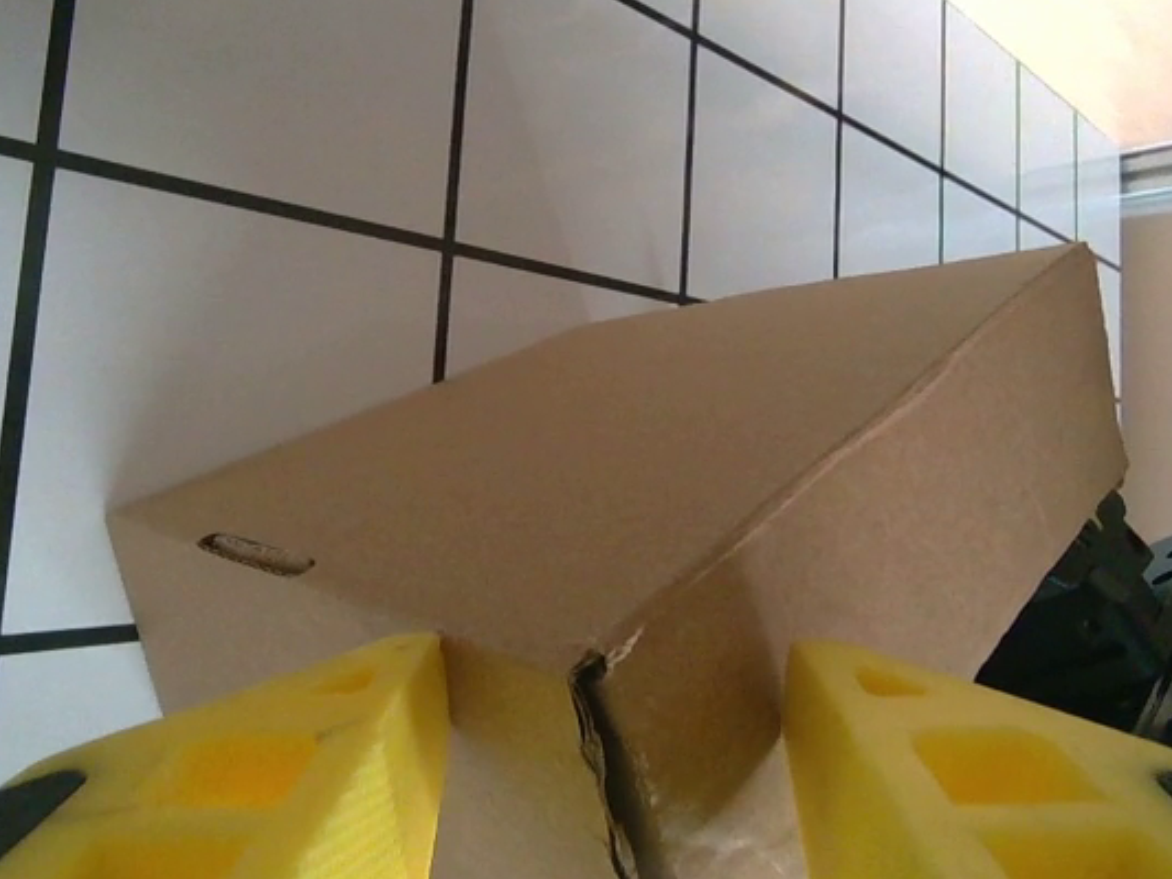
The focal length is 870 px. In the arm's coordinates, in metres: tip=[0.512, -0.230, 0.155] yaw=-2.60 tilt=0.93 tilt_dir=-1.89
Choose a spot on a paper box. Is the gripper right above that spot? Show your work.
Paper box: at (739, 488)
Going straight down, the gripper lands at: (613, 677)
Gap right in the picture: about 0.018 m
Gap up in the picture: about 0.020 m
Picture right, in the arm's axes = (cos(yaw), sin(yaw)) = (cos(-2.60), sin(-2.60)) = (-0.857, -0.516)
Picture up, in the arm's axes = (-sin(yaw), cos(yaw)) = (0.516, -0.857)
Move = gap right * picture right + gap up * picture up = 0.018 * (-0.857, -0.516) + 0.020 * (0.516, -0.857) = (-0.005, -0.026) m
Goal = tip + move = (0.512, -0.230) + (-0.005, -0.026) = (0.507, -0.256) m
Distance to move = sqrt((-0.005)^2 + (-0.026)^2) = 0.026 m
Lined up (within 0.02 m)? 0.026 >= 0.02, so no
